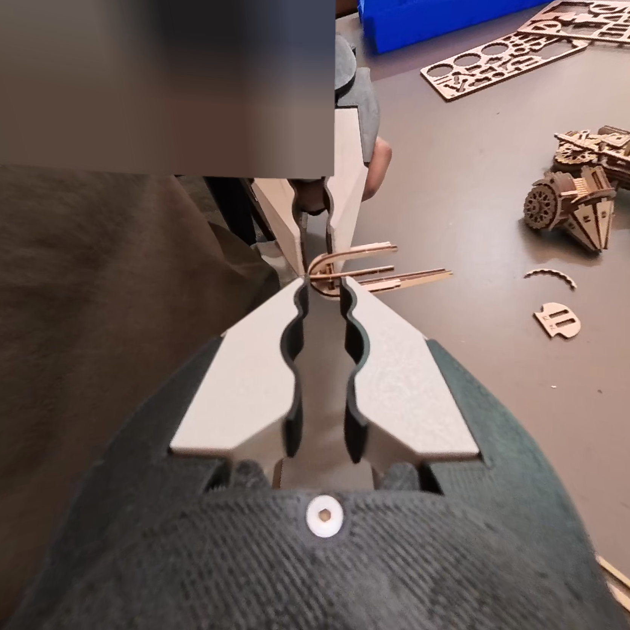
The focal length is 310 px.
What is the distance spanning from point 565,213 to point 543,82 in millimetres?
230

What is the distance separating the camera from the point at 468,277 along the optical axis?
244 mm

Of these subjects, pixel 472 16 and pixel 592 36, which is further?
pixel 472 16

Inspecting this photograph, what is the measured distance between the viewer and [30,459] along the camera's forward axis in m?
0.155

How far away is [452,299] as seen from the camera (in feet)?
0.784

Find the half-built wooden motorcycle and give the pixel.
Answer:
(612, 182)

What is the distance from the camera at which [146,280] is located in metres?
0.222

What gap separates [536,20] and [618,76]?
158 mm

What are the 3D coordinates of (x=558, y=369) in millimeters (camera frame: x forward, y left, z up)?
(195, -160, -35)

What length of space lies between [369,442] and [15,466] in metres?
0.174

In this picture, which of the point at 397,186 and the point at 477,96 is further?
the point at 477,96

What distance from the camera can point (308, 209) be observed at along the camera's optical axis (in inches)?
9.74

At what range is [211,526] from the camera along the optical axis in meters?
0.050

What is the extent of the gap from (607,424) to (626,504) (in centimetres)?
4.0

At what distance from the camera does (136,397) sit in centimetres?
19.6

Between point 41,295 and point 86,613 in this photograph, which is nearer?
point 86,613

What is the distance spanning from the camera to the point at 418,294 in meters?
0.250

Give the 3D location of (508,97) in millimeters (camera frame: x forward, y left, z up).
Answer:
(330, -222, 248)
